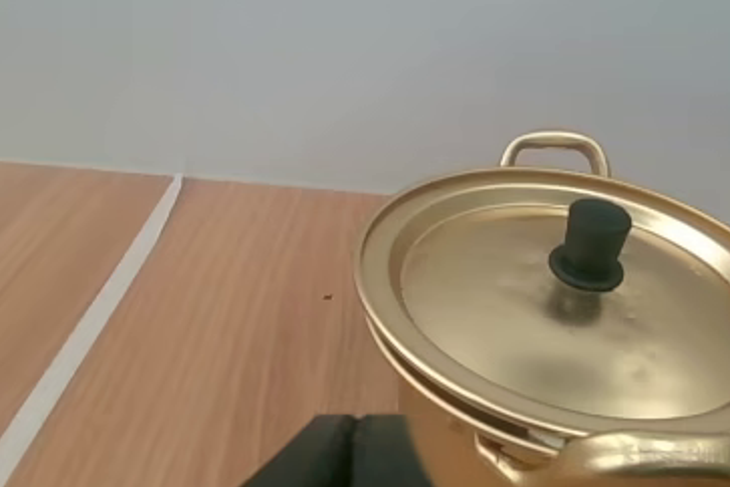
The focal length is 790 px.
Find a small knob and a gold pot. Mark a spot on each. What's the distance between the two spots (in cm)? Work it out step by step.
Small knob: at (584, 262), depth ≈ 27.9 cm
Gold pot: at (602, 355), depth ≈ 25.5 cm
Gap across the image ≈ 3.0 cm
Depth gap = 27.9 - 25.5 = 2.4 cm
Distance = √(gap across the image² + depth gap²) = √(3.0² + 2.4²) = 3.8 cm
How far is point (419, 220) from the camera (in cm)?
31.5
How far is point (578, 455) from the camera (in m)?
0.204
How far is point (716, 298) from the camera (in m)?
0.295
